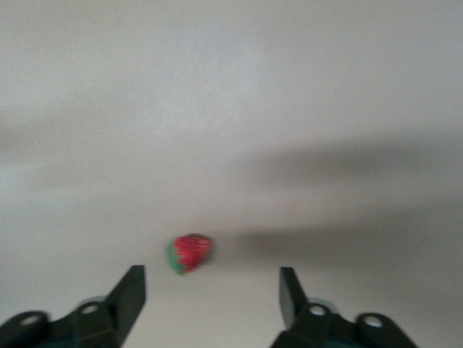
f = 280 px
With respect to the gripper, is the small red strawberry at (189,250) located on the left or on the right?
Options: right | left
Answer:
left
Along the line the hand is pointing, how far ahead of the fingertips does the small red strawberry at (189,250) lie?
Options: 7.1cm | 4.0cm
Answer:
7.1cm
